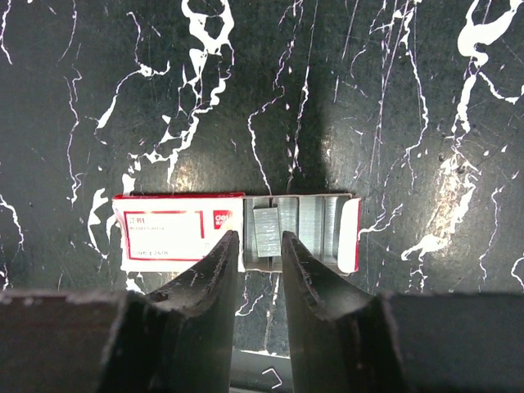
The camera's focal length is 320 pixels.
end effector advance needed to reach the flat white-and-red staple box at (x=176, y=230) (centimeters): 1.2
